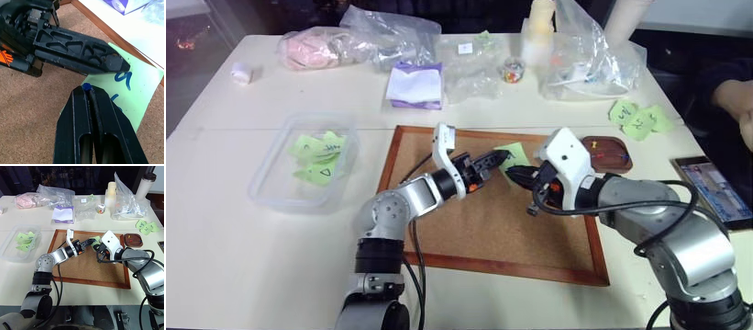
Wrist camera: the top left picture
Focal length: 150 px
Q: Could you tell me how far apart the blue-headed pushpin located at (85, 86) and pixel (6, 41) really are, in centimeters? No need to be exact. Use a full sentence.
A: The Euclidean distance from the blue-headed pushpin located at (85, 86) to pixel (6, 41) measures 6 cm.
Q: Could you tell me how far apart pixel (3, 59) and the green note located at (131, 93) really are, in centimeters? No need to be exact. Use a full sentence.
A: The Euclidean distance from pixel (3, 59) to the green note located at (131, 93) measures 10 cm.
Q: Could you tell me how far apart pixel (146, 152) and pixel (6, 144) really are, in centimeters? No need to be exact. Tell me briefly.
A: The Euclidean distance from pixel (146, 152) to pixel (6, 144) measures 15 cm.
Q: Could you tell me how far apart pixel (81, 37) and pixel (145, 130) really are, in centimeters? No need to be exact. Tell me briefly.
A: The Euclidean distance from pixel (81, 37) to pixel (145, 130) measures 14 cm.
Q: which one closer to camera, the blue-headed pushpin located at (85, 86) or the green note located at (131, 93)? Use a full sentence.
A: Comparing the blue-headed pushpin located at (85, 86) and the green note located at (131, 93), the smaller distance from the camera belongs to the blue-headed pushpin.
